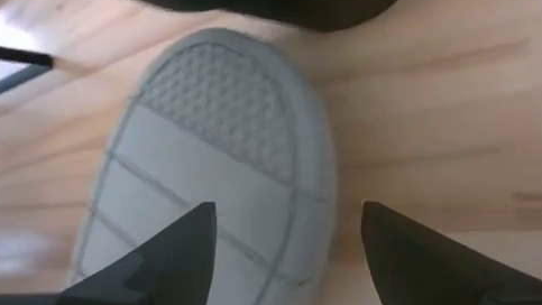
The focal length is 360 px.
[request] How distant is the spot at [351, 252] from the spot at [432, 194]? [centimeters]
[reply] About 4.0cm
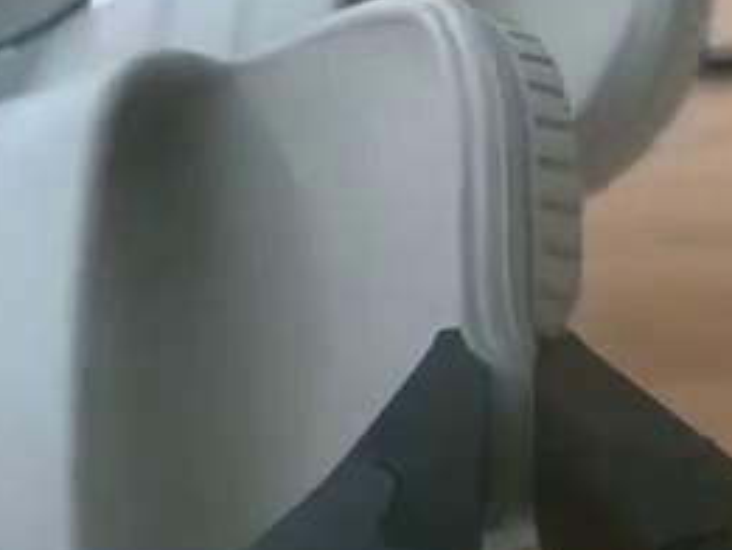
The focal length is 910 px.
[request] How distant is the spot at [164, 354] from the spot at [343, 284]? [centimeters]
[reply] About 3.0cm
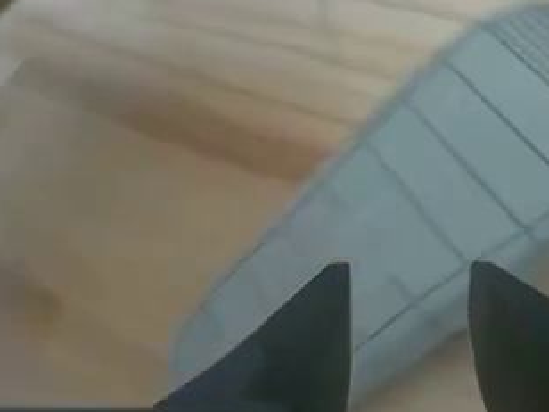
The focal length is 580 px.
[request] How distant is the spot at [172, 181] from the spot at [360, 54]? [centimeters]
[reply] About 14.1cm
